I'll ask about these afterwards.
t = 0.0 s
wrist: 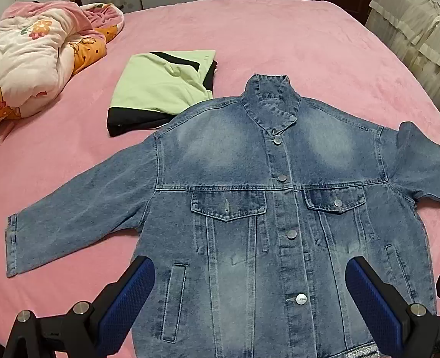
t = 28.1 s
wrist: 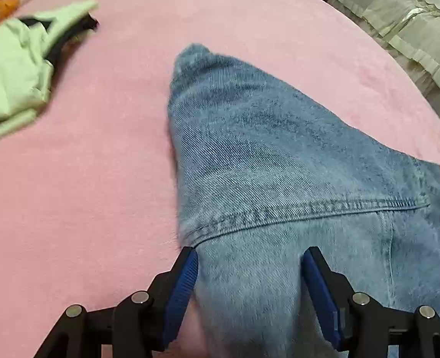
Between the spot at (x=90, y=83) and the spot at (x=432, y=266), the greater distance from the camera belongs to the spot at (x=90, y=83).
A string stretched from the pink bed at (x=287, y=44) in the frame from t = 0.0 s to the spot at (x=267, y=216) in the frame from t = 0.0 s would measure 64 centimeters.
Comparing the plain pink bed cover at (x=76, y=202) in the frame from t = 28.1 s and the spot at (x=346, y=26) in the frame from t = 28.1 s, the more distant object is the spot at (x=346, y=26) in the frame from t = 28.1 s.
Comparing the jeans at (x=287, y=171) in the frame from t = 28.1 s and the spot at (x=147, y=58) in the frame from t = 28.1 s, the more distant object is the spot at (x=147, y=58) in the frame from t = 28.1 s.
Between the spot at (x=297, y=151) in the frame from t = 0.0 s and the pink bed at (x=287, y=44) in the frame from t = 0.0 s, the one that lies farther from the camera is the pink bed at (x=287, y=44) in the frame from t = 0.0 s.
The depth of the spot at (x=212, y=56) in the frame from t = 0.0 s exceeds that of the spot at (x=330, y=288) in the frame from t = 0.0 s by 31 centimeters.
